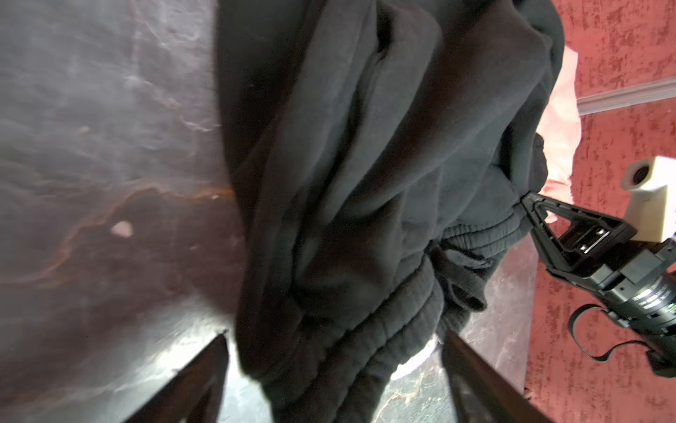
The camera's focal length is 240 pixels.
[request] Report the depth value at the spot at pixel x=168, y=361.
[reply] 4.4 inches
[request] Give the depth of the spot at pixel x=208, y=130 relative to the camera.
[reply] 4.7 inches
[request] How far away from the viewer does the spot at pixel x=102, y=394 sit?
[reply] 3.8 inches
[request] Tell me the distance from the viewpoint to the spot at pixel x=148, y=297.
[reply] 4.2 inches
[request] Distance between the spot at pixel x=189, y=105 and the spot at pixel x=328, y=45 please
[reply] 2.8 inches
